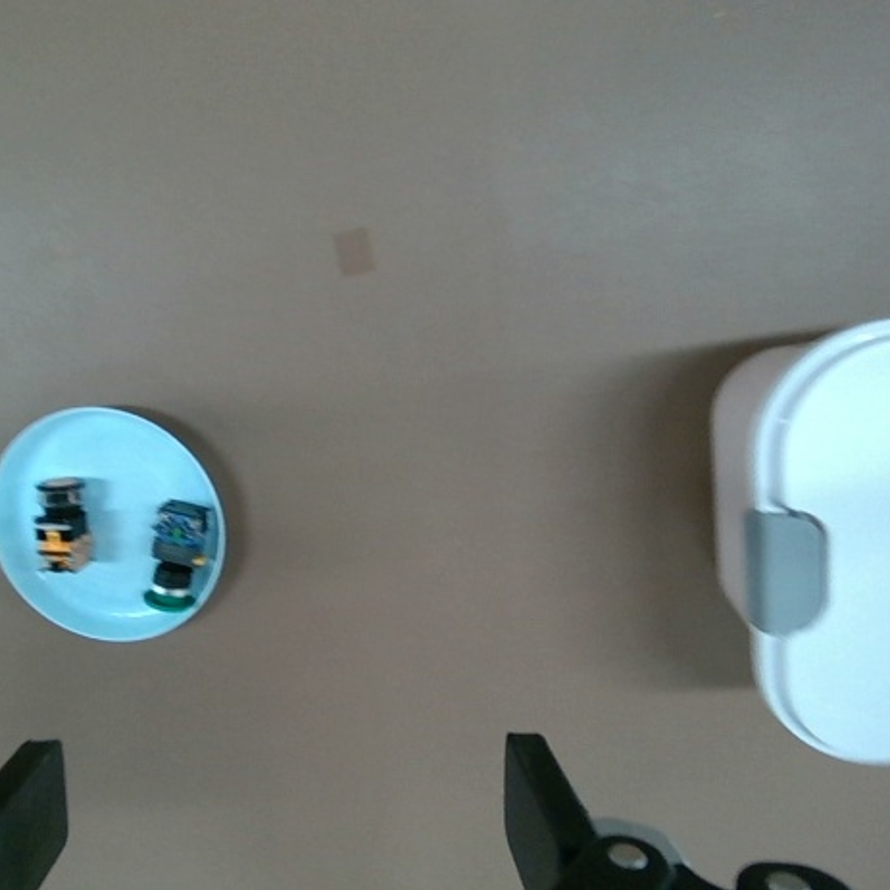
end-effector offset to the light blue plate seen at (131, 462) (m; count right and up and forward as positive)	-0.15, 0.03, 0.40
